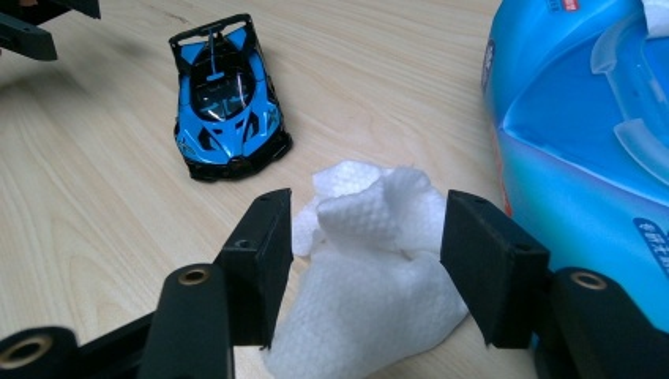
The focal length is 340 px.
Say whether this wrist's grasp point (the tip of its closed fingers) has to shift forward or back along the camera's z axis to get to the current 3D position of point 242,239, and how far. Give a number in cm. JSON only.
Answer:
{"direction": "back", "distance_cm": 3.8}

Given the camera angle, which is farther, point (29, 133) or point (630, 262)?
point (29, 133)

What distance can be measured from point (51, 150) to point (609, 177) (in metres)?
0.34

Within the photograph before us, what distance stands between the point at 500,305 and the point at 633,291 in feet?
0.16

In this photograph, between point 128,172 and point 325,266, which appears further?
point 128,172

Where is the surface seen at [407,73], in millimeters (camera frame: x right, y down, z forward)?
(53, -83, 246)

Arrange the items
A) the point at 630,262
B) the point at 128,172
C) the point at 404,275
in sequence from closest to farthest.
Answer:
1. the point at 630,262
2. the point at 404,275
3. the point at 128,172

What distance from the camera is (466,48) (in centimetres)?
25.3

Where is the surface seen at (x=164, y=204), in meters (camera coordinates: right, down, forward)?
(-0.102, 0.009, 0.206)

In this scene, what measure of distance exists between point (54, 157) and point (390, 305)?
0.27 m

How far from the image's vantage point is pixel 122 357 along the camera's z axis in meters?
0.06

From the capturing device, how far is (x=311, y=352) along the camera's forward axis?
123 millimetres

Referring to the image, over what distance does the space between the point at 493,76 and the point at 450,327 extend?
116 millimetres

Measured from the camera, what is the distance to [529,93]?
139mm

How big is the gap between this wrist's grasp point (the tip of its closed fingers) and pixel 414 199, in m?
0.04

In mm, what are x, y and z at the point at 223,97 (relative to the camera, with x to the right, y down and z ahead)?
(-73, -60, 225)

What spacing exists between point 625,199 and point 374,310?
88 mm

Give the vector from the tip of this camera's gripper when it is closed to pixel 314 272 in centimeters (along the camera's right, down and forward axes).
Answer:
(-1.7, 2.8, 3.2)

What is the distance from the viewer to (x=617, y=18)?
0.14 metres

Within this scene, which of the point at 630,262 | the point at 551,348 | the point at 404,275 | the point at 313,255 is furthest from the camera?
the point at 313,255

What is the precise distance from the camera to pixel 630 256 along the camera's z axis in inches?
3.73

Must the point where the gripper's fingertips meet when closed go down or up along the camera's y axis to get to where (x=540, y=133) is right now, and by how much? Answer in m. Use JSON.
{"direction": "up", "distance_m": 0.028}

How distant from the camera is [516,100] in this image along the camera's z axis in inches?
5.55

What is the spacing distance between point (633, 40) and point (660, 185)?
66 mm

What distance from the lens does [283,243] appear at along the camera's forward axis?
89 mm

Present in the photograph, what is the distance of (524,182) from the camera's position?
0.12 metres

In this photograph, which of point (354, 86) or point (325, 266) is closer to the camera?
point (325, 266)
